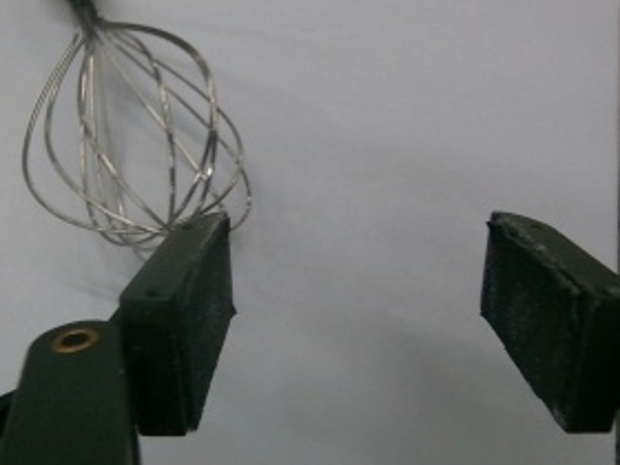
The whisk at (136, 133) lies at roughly 17.4 centimetres from the camera.
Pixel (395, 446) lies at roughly 11.6 centimetres from the camera.
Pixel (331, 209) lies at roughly 15.2 centimetres from the camera.
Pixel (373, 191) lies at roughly 15.4 centimetres from the camera.
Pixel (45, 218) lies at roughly 15.9 centimetres from the camera.
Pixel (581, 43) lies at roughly 18.3 centimetres from the camera.
